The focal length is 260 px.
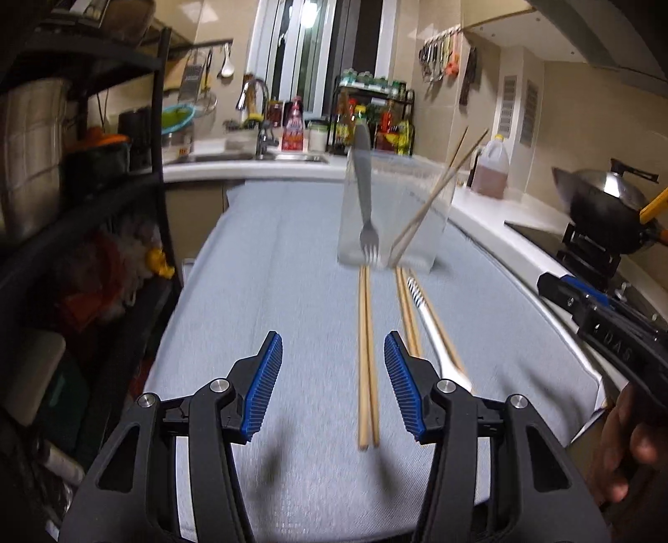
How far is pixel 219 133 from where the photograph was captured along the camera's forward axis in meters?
1.09

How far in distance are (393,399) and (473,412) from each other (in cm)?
13.3

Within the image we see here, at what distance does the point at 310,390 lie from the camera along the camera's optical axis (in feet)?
0.60

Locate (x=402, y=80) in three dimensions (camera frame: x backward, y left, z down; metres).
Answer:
(-1.078, -0.372, -1.042)

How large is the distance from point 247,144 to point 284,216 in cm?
93.5

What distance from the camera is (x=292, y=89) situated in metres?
1.13

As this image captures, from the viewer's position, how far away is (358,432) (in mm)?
154

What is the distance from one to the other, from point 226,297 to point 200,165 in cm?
67.1

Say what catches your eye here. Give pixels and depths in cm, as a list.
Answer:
- container (392, 213): 31.7 cm

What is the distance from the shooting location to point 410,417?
0.07 meters

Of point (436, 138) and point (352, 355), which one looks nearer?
point (352, 355)

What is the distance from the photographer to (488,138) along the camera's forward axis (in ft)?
2.75

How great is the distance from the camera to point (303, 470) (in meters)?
0.12

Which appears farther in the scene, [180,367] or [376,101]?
[376,101]

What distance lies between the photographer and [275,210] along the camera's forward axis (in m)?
0.51

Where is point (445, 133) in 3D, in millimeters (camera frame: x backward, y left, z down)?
(-873, -457, -564)

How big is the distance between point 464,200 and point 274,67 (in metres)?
1.23

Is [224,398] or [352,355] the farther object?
[352,355]
